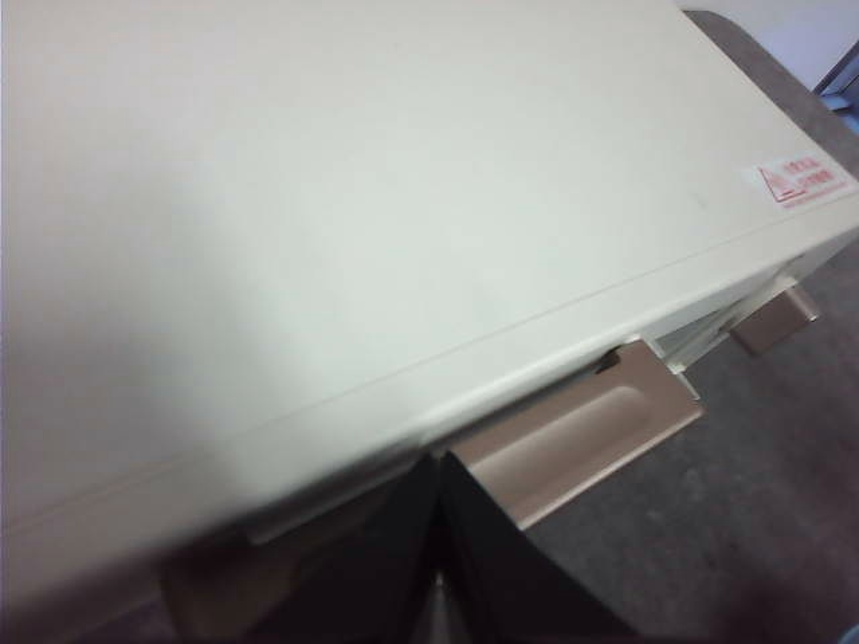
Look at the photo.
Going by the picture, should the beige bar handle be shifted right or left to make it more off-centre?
right
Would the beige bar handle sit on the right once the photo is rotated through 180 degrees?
no
